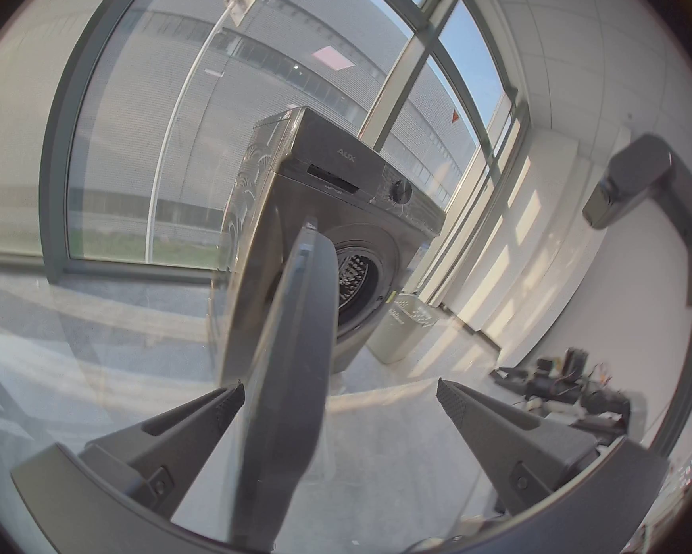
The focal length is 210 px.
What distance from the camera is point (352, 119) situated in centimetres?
101.1

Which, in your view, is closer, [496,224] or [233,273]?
[233,273]

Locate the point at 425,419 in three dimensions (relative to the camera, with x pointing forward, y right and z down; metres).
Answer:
(0.889, 0.415, 0.730)

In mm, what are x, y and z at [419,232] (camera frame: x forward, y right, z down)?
(614, 227, -138)

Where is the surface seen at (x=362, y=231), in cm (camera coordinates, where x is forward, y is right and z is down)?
(49.3, 4.1, -11.0)

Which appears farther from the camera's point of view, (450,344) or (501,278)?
(501,278)

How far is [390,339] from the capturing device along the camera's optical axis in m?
1.117

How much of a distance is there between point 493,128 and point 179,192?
2899 mm

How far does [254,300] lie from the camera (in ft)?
1.391

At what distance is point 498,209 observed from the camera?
2.199 m

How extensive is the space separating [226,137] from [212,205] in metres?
0.332

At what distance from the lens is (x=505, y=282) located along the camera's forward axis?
2.207 m

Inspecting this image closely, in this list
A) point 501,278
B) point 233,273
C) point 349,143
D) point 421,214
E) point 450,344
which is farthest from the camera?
point 501,278

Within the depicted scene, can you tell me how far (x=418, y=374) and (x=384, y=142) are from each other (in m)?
1.437

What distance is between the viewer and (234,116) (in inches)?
27.24

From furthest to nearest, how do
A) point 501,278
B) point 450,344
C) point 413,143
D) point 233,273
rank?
point 501,278 → point 450,344 → point 413,143 → point 233,273

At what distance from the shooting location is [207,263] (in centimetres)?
101.5

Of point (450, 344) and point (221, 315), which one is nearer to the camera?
point (221, 315)

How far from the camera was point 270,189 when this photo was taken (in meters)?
0.316

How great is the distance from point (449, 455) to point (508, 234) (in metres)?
2.522

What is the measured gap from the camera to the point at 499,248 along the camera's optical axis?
224.6 centimetres

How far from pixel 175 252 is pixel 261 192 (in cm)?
91.1

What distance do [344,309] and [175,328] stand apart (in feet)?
2.328
